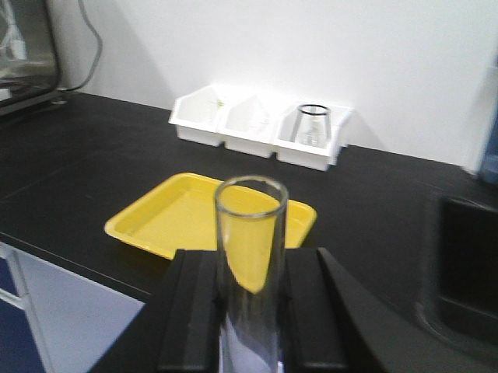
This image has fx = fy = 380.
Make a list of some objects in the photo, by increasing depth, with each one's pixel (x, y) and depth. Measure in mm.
1. yellow tray: [178, 213]; 791 mm
2. white storage bin: [288, 150]; 992 mm
3. white storage bin: [248, 127]; 1181 mm
4. white storage bin: [197, 116]; 1208 mm
5. black microwave: [29, 69]; 1271 mm

